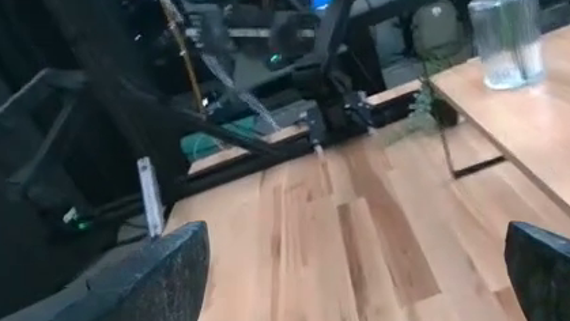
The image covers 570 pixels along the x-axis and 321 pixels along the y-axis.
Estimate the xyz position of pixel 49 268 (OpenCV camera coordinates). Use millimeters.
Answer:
(-1293, 598, 2526)

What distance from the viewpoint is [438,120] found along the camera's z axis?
2.356 ft

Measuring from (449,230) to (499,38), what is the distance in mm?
223

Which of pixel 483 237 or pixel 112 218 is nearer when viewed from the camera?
pixel 483 237

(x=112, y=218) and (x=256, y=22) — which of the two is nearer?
(x=256, y=22)

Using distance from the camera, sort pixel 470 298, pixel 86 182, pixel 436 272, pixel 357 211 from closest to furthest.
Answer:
pixel 470 298
pixel 436 272
pixel 357 211
pixel 86 182

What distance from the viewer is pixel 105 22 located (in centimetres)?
295.3

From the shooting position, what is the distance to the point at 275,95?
1.303 meters

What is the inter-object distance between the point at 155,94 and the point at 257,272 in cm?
42.8

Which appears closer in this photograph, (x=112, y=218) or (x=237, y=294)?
(x=237, y=294)

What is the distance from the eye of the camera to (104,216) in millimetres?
930

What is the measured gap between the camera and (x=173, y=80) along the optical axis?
12.672 ft

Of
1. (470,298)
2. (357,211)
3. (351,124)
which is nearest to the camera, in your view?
(470,298)

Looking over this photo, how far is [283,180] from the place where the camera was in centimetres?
79.9

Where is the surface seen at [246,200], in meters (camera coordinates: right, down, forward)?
(-0.065, 0.071, 0.788)

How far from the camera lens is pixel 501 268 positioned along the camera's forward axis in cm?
42.3

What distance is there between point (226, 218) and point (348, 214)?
23.7 centimetres

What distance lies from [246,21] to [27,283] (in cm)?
238.0

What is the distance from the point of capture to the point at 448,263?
1.509 feet

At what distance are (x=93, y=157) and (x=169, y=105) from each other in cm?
227.9

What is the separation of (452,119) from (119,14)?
3634mm

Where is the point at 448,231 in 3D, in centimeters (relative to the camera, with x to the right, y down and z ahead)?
(19.2, 8.4, 50.3)

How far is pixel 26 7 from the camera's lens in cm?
262.6
